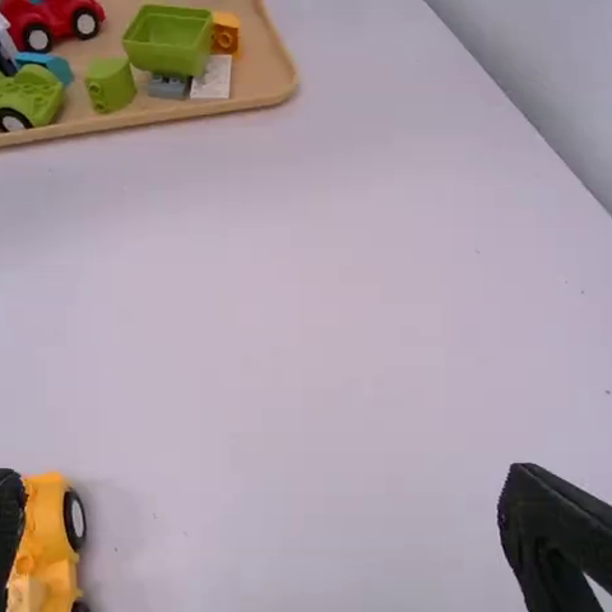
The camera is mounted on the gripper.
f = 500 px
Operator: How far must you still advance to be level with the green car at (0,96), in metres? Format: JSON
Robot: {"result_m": 0.357}
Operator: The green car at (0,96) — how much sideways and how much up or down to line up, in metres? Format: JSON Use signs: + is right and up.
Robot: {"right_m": -0.211, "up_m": 0.055}
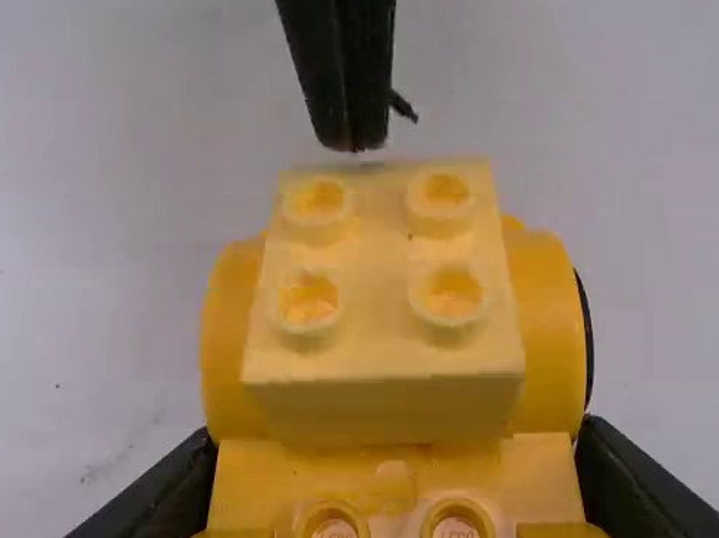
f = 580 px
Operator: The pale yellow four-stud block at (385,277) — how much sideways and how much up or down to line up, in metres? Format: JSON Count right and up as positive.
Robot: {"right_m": -0.002, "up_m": 0.038}
